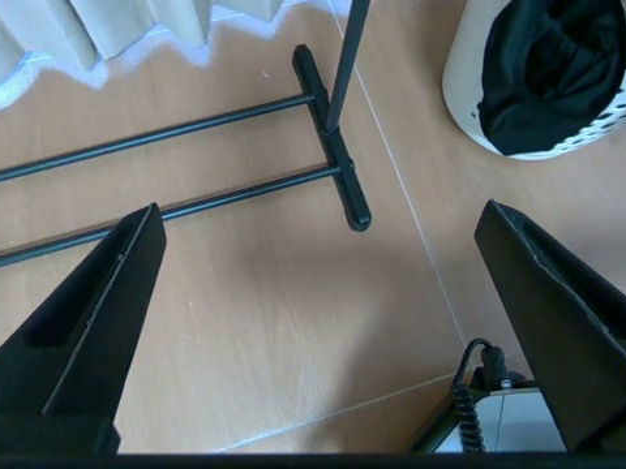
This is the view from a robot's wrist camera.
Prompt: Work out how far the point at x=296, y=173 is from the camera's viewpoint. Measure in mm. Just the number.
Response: 824

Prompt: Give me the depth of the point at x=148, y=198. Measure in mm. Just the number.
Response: 775

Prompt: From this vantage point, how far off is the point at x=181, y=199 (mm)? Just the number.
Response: 790

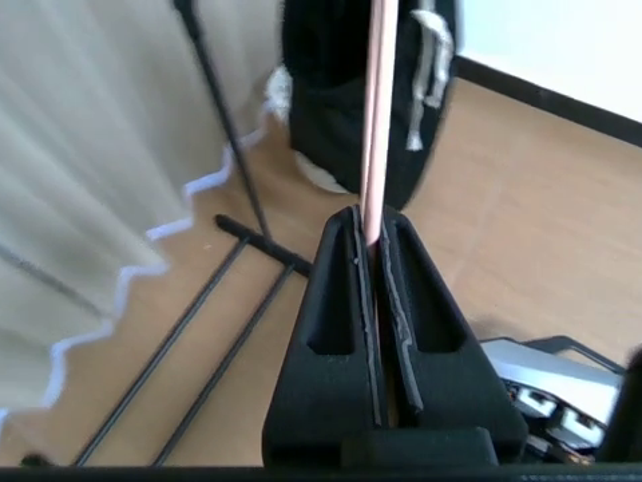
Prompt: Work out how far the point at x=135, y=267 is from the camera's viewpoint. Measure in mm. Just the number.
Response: 1235

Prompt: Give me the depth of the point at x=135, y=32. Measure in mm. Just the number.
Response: 911

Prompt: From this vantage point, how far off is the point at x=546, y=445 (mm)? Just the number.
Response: 853

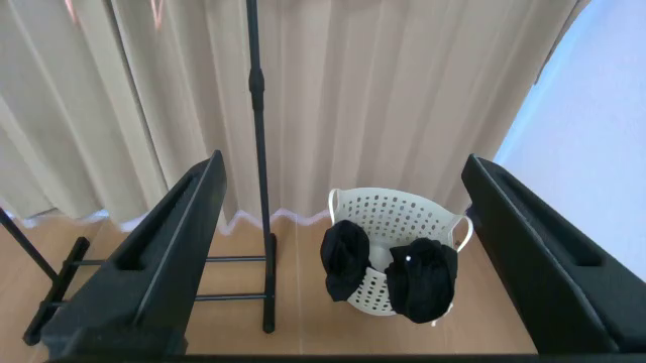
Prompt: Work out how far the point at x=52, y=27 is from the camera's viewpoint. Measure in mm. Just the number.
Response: 855

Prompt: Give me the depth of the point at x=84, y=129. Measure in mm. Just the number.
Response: 1058

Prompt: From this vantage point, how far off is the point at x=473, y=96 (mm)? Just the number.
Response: 1121

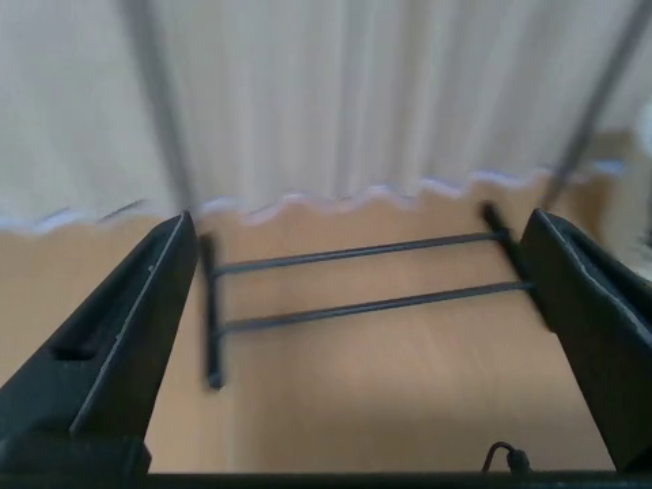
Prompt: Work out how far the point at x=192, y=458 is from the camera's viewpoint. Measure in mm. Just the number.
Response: 777

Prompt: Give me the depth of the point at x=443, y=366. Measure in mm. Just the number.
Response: 907

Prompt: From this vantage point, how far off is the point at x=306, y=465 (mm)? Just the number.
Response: 768

